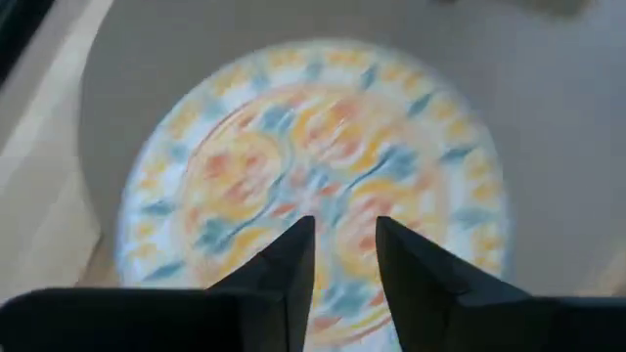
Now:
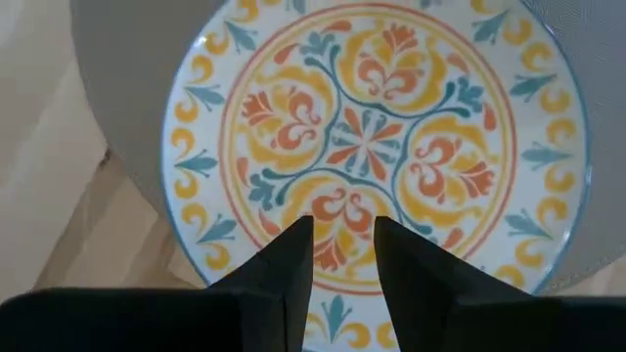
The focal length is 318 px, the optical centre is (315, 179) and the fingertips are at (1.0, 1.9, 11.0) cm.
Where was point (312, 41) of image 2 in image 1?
[272, 111]
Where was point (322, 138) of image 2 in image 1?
[269, 193]
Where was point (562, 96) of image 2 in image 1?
[485, 162]
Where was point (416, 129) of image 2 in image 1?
[353, 189]
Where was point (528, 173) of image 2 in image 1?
[460, 232]
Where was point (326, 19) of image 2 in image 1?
[285, 94]
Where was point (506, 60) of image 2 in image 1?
[434, 132]
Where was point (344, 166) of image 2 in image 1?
[287, 219]
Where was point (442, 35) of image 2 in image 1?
[380, 111]
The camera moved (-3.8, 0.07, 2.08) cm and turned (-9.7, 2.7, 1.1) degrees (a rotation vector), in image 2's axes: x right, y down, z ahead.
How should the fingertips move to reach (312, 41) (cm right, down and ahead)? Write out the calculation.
Same point in image 1: (272, 111)
Lens distortion: small
Without the rotation = (272, 111) rotated by (9.7, -2.7, -1.1) degrees = (252, 52)
Parallax in x = 252 - 312 = -60 px
Pixels from centre = 252 - 315 = -63 px
Depth = (focal length * move right - pixels from centre * move ahead) / parallax = (318 * (-3.8) - (-63) * 2.08) / (-60) = (-1208.4 - (-131.04)) / (-60) = -1077.36 / (-60) = 18.0 cm
Right of the camera = (x - centre x) * depth / focal length = (312 - 315) * 18.0 / 318 = -0.2 cm
Down from the camera = (y - centre y) * depth / focal length = (41 - 179) * 18.0 / 318 = -7.8 cm
Offset = (right, down, depth) - fingertips = (-0.2, -7.8, 18.0) - (1.0, 1.9, 11.0) = (-1.2, -9.7, 7.0) cm
Between the fingers? no
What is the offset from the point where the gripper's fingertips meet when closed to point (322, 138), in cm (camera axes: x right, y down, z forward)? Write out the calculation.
Same point in image 1: (269, 193)
Lens distortion: small
Without the rotation = (269, 193) rotated by (9.7, -2.7, -1.1) degrees = (253, 140)
Parallax in x = 253 - 322 = -69 px
Pixels from centre = 253 - 315 = -62 px
Depth = (focal length * move right - pixels from centre * move ahead) / parallax = (318 * (-3.8) - (-62) * 2.08) / (-69) = (-1208.4 - (-128.96)) / (-69) = -1079.44 / (-69) = 15.6 cm
Right of the camera = (x - centre x) * depth / focal length = (322 - 315) * 15.6 / 318 = 0.3 cm
Down from the camera = (y - centre y) * depth / focal length = (138 - 179) * 15.6 / 318 = -2.0 cm
Offset = (right, down, depth) - fingertips = (0.3, -2.0, 15.6) - (1.0, 1.9, 11.0) = (-0.7, -3.9, 4.6) cm
Between the fingers? no
